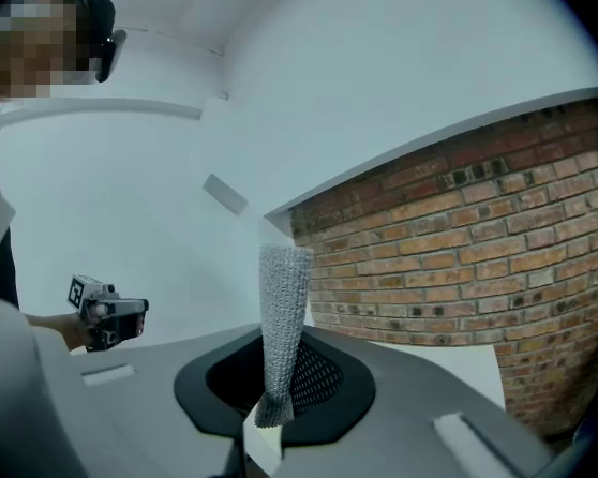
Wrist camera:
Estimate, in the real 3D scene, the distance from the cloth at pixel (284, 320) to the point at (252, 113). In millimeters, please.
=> My estimate is 969 mm.
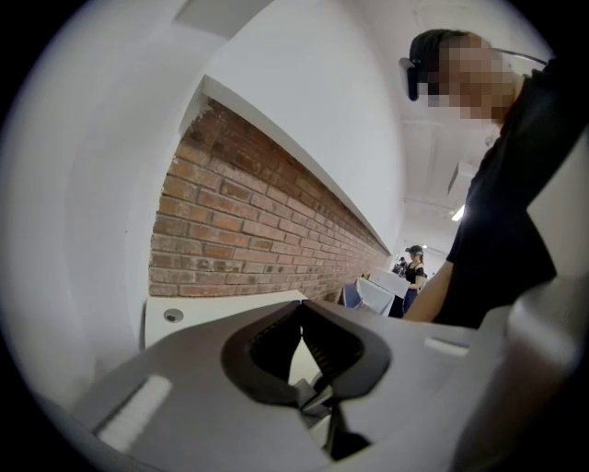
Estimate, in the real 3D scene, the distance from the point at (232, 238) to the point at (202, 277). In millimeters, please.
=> My estimate is 196 mm.
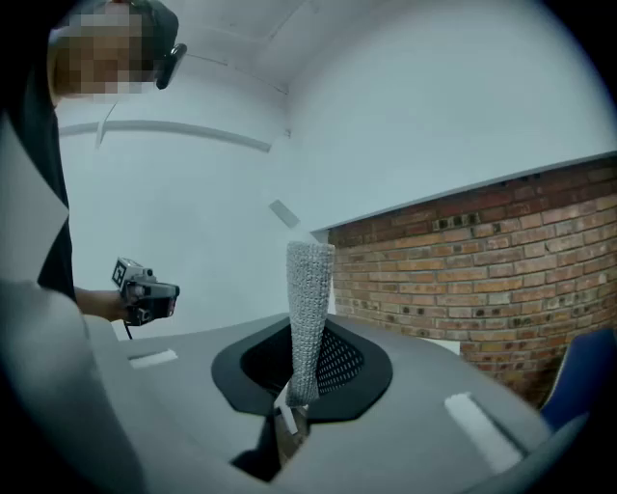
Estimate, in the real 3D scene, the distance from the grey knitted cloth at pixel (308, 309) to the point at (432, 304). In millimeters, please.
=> My estimate is 796 mm.
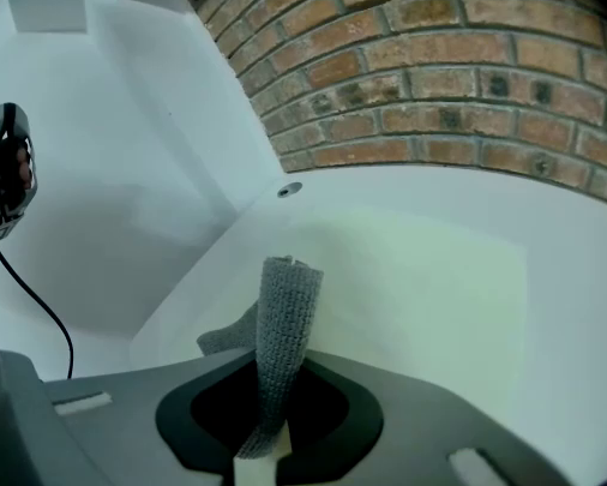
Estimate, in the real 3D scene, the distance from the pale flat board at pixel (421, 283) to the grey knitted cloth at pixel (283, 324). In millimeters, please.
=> My estimate is 176 mm.
